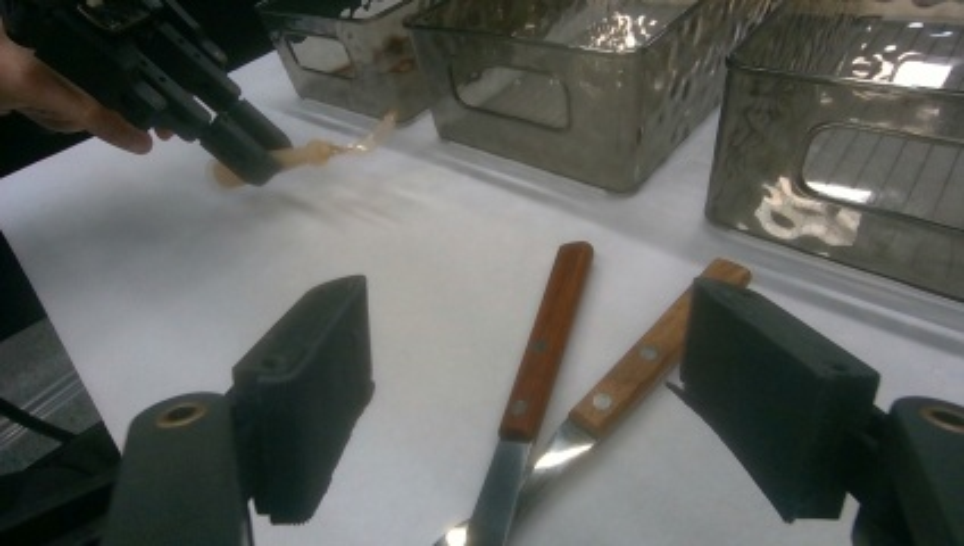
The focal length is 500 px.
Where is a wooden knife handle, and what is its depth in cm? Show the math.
Pixel: (537, 371)
Endpoints: (530, 335), (564, 347)
Size in the image = sqrt((564 - 530)**2 + (347 - 335)**2) = 36 px
Physical size ~ 1.4 cm
Distance from the camera = focal length * physical size / size in the image = 500 * 1.4 / 36 = 19.4 cm
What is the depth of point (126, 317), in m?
0.27
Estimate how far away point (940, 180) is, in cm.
21.6
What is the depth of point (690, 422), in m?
0.17
